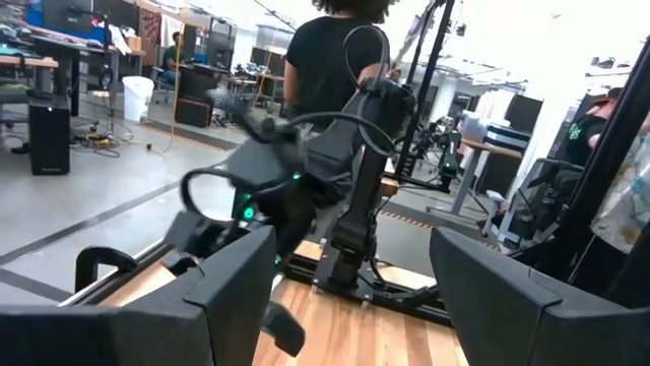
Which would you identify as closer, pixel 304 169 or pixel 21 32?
pixel 304 169

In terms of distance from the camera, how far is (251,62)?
5.272 meters

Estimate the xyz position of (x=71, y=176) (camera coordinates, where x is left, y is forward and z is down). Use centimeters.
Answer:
(220.7, 281.3, -8.0)

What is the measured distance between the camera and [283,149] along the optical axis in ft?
0.939

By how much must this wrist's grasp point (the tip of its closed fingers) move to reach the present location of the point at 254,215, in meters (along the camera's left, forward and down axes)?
(0.075, 0.182, 0.007)

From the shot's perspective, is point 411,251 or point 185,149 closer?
point 411,251

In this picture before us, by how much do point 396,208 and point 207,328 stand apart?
369.9cm

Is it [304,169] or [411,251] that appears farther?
[411,251]

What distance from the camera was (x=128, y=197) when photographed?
2.703m

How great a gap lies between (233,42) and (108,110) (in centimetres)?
207.7

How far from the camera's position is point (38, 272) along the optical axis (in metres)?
1.702

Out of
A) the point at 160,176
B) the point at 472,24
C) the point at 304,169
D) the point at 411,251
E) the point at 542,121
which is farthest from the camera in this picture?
the point at 472,24

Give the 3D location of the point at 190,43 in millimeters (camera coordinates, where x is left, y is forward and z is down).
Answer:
(2115, 5057, -2202)

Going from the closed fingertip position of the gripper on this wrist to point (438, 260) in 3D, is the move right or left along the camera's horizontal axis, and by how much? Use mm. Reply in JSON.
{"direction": "right", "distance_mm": 23}

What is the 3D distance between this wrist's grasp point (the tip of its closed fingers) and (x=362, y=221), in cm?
51.5

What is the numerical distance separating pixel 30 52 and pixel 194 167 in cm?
175.7

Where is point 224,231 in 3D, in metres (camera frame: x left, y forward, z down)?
(0.085, 0.274, 0.038)

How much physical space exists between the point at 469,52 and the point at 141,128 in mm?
4615

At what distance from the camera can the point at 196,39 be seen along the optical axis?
5.068 meters

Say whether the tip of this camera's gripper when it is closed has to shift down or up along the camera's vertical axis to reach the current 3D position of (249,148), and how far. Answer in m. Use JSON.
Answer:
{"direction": "up", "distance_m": 0.051}

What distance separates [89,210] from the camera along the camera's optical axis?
2.383 metres

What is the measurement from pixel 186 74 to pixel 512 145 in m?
4.707

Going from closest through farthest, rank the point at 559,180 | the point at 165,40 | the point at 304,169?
the point at 304,169, the point at 559,180, the point at 165,40

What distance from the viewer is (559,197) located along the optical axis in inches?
78.18

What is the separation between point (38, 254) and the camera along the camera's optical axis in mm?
1824

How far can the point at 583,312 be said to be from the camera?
0.185 ft

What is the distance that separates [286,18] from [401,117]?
205.18 inches
